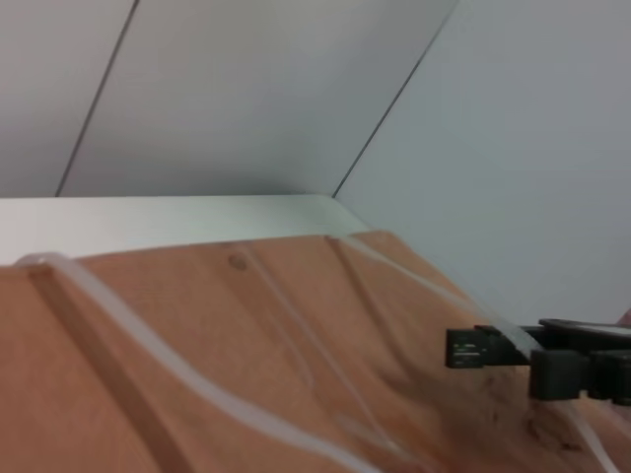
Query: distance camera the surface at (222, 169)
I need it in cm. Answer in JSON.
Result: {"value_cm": 76.7}
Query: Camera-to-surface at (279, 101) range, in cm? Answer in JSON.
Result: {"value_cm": 74.6}
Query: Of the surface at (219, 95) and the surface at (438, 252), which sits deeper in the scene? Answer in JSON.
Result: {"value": "surface at (438, 252)"}
